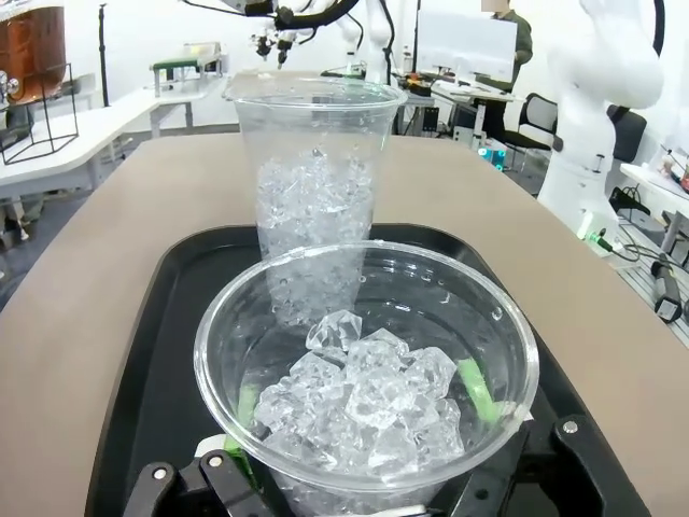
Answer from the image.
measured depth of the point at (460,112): 239.0 cm.
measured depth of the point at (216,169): 48.5 cm.
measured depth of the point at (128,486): 14.9 cm.
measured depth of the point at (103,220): 36.5 cm.
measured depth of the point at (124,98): 192.4 cm.
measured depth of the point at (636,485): 15.5 cm.
